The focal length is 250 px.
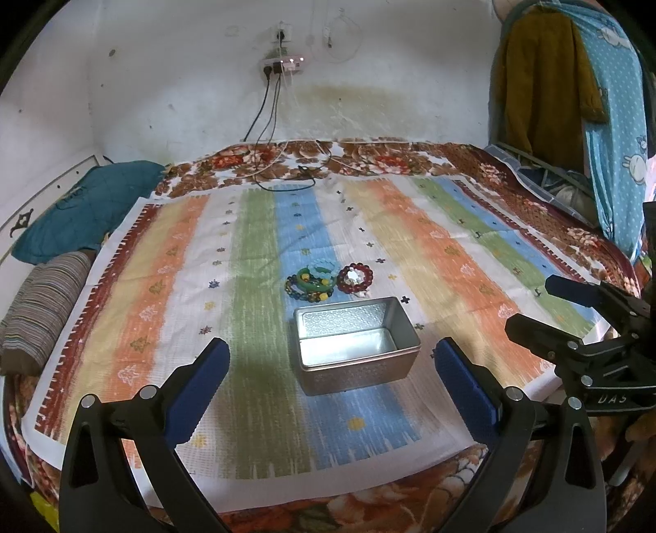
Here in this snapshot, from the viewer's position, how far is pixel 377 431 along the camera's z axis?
0.237 meters

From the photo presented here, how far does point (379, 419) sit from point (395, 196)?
2.165 ft

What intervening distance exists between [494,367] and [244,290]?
1.400 ft

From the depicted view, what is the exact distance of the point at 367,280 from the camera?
17.47 inches

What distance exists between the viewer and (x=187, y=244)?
1.738ft

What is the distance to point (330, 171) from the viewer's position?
2.904 feet

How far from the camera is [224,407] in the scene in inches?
9.97

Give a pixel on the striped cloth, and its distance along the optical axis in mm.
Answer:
(430, 254), 520 mm

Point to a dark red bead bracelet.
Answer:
(354,280)

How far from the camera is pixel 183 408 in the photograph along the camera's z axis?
6.5cm

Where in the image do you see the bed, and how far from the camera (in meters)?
(369, 158), 0.962 meters

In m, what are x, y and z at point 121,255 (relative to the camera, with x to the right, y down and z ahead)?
(-0.559, -0.040, 0.492)

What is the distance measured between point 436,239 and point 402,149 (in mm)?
683

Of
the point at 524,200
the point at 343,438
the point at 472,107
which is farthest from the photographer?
the point at 472,107

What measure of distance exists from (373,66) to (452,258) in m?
0.928

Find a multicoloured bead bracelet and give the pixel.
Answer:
[296, 288]

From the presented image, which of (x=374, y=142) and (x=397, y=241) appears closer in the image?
(x=397, y=241)

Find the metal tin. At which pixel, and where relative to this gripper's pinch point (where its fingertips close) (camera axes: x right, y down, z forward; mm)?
(356,347), offset (33, 72, 210)

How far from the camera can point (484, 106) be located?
997 millimetres

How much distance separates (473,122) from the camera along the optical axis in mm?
1054

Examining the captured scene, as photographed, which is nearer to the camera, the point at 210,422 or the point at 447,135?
the point at 210,422

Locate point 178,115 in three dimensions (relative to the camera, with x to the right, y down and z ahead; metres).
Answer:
(-0.664, -0.672, 0.783)
